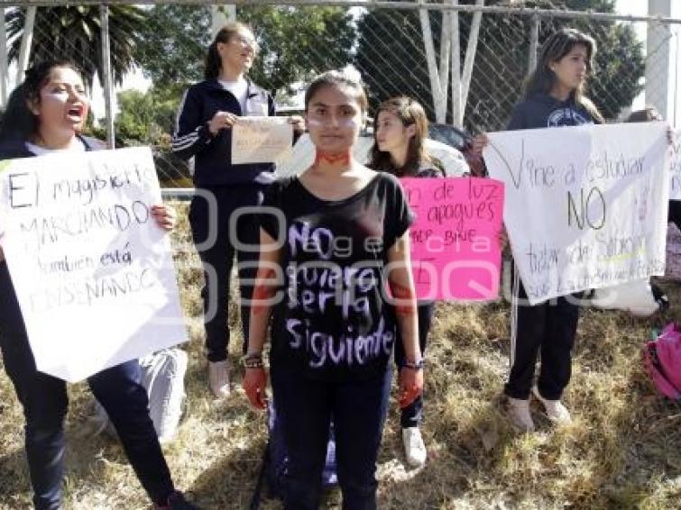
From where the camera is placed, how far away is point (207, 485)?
2.87 meters

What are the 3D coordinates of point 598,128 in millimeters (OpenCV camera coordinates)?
(1243, -611, 3013)

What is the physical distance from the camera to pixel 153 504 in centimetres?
240

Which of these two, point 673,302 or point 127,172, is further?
point 673,302

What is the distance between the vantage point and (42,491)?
2.23 m

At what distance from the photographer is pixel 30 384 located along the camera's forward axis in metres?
2.13

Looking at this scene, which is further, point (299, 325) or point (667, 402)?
point (667, 402)

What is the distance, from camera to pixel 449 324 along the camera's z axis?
4230mm

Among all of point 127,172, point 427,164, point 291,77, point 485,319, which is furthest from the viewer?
point 291,77

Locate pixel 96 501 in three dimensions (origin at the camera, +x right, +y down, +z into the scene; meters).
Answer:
(-1.09, 1.11, 2.75)

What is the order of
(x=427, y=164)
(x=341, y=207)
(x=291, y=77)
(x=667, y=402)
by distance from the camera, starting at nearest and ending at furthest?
(x=341, y=207), (x=427, y=164), (x=667, y=402), (x=291, y=77)

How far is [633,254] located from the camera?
126 inches

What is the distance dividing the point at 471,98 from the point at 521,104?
50.2 feet

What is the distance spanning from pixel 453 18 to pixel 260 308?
10.6 m

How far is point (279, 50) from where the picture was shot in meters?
11.3

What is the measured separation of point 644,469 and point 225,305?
2.29 metres

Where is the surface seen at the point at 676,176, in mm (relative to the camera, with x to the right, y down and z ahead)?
(2053, -483, 3838)

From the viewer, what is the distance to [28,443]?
222 centimetres

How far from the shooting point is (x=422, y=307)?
9.41 ft

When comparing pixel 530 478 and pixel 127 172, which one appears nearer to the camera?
pixel 127 172

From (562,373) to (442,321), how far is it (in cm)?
119

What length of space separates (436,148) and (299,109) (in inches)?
88.2

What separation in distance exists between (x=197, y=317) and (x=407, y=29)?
13153 millimetres
